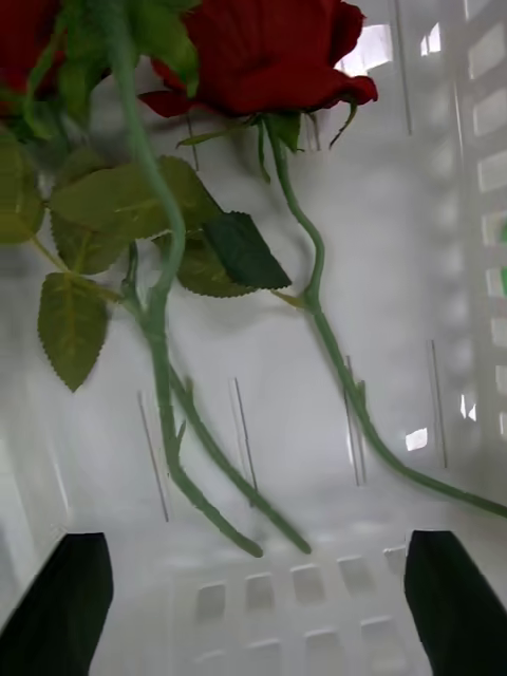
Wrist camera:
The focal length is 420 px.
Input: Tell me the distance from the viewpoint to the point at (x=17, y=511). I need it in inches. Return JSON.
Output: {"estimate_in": 7.5}
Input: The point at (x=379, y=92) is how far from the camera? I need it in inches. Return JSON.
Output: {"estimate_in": 7.8}
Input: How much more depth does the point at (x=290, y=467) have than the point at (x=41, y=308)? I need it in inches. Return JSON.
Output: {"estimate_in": 1.4}
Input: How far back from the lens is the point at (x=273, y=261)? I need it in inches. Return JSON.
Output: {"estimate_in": 6.8}
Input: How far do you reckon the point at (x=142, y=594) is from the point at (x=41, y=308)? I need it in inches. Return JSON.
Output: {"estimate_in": 6.4}
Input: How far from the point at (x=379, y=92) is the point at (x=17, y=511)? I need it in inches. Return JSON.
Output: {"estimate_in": 10.3}
